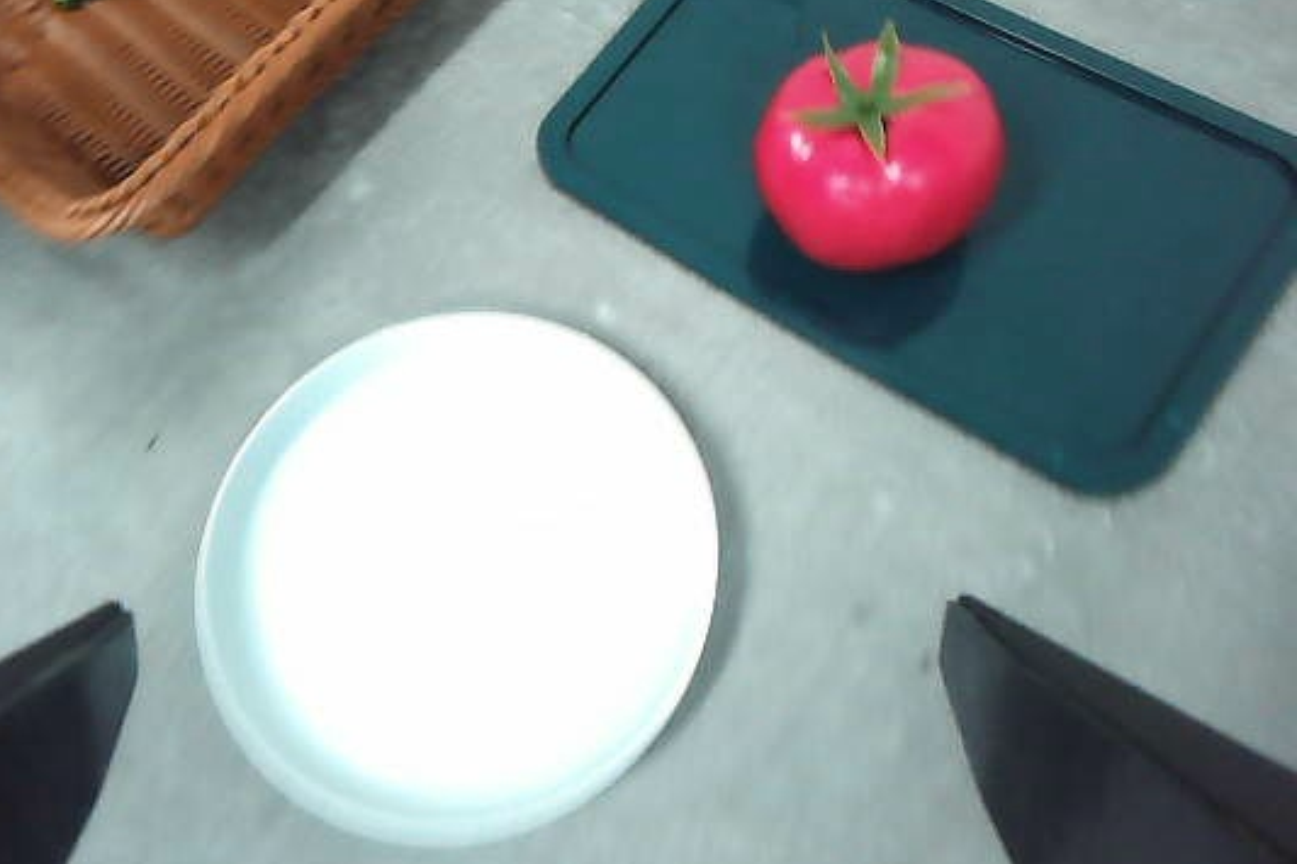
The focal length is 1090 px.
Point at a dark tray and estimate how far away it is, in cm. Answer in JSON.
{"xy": [1103, 315], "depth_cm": 39.5}
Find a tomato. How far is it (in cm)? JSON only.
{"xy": [879, 152], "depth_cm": 36.3}
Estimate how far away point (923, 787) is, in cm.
35.0
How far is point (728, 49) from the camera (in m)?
0.468
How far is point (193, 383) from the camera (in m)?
0.452
